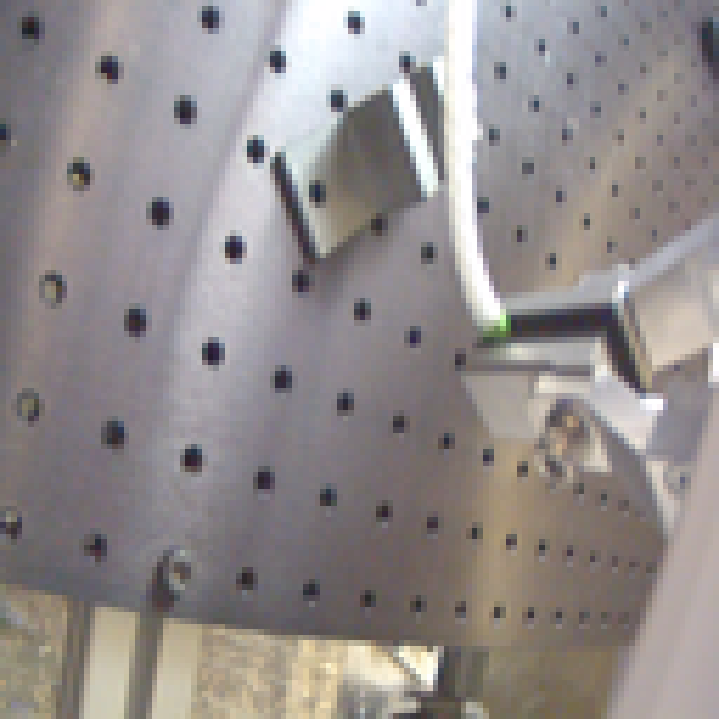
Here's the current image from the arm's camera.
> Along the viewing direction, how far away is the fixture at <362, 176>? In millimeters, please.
201
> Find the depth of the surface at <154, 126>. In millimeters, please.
161
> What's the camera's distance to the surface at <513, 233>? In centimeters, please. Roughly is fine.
25
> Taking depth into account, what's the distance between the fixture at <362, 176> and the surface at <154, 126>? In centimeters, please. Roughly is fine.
7
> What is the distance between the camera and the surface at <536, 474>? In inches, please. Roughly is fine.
11
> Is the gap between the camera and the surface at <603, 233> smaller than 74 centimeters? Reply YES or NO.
YES
